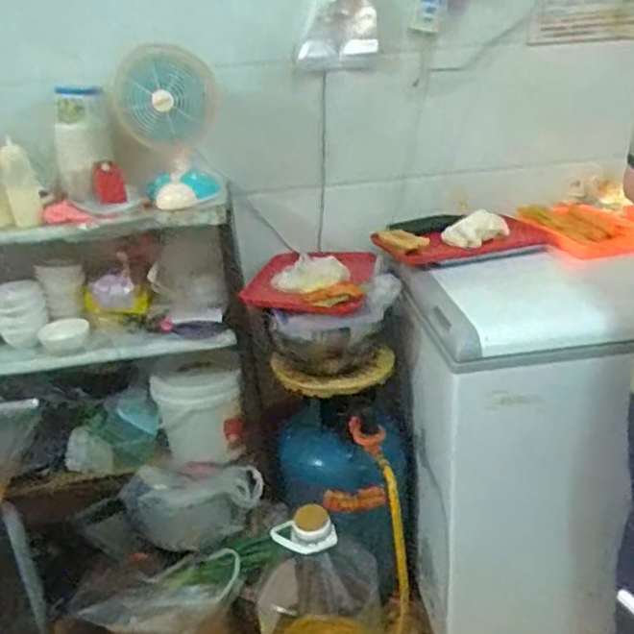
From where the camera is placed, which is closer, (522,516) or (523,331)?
(523,331)

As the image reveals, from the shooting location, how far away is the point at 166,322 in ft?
4.980

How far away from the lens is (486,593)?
4.742 ft

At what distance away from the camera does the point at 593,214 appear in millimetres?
1587

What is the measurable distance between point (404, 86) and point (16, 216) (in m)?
0.878

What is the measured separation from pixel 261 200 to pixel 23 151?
1.731 feet

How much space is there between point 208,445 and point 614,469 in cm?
97.0

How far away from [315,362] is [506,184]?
0.732 metres

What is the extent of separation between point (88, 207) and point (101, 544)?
29.22 inches

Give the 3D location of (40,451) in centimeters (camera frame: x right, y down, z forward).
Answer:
(-65.7, 31.9, 159.6)

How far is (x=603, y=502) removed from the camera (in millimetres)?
1371

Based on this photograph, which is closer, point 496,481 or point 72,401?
point 496,481

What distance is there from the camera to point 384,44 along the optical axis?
57.96 inches

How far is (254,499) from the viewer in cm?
147.2

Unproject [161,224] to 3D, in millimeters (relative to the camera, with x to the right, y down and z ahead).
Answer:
(-295, -176, 1274)

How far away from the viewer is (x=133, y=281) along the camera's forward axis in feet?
4.906

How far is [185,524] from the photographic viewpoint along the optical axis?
4.749ft

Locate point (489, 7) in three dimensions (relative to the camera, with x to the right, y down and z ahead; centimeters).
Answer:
(38.5, -69.1, 149.7)

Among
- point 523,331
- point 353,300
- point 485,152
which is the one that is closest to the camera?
point 523,331

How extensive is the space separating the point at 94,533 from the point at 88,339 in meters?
0.448

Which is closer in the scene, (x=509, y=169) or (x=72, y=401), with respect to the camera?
(x=72, y=401)

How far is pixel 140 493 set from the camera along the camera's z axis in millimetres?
1462

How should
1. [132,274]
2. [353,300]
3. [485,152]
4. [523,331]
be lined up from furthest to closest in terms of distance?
[485,152] → [132,274] → [353,300] → [523,331]
